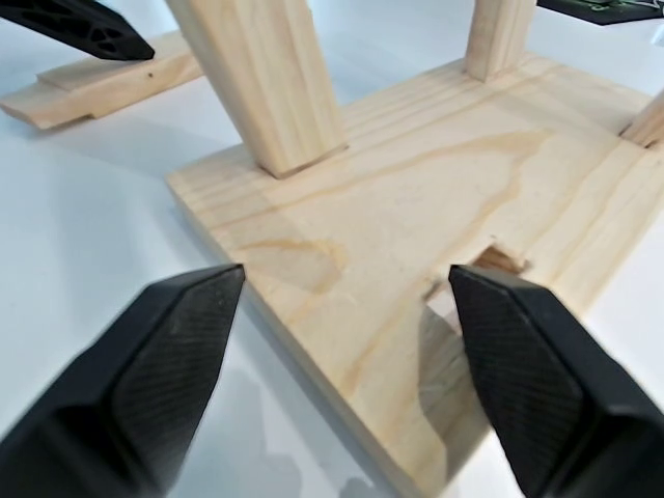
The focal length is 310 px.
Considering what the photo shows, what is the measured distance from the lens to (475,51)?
0.722 ft

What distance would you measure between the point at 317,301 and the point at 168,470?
0.059 meters

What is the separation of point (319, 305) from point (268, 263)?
28 mm

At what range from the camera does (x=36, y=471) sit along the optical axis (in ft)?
0.143

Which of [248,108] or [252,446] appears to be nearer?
[252,446]

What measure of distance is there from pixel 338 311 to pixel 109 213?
163 millimetres

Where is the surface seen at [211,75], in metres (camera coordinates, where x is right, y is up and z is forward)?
(-0.056, 0.083, 0.139)

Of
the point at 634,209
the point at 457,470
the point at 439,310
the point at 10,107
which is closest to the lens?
the point at 457,470

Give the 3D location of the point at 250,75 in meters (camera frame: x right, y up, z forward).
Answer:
(-0.038, 0.080, 0.135)

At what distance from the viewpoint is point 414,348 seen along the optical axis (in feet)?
0.320

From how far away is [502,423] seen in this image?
2.73 inches

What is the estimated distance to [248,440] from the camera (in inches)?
4.38

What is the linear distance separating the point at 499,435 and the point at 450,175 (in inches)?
4.50

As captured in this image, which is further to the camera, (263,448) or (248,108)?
(248,108)

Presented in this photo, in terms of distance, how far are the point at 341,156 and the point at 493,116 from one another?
94 mm

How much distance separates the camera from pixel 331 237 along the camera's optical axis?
128 mm

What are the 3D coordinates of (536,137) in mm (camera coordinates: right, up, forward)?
(106, 67, 169)

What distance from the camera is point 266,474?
0.105 meters

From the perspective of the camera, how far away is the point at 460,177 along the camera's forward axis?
0.149 metres

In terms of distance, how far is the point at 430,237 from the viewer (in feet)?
0.413

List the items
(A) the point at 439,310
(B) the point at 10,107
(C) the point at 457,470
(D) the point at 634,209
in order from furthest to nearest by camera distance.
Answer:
(B) the point at 10,107 → (D) the point at 634,209 → (A) the point at 439,310 → (C) the point at 457,470

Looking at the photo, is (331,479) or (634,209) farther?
(634,209)

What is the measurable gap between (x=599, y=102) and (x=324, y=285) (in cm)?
21.9
